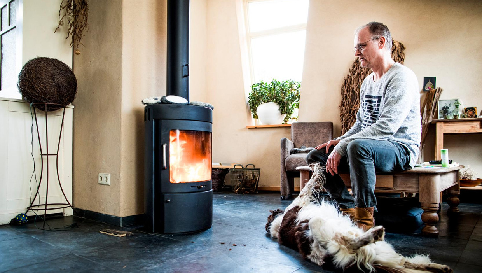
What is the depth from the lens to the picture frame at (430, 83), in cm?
372.5
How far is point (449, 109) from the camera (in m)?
3.568
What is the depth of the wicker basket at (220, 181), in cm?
445.3
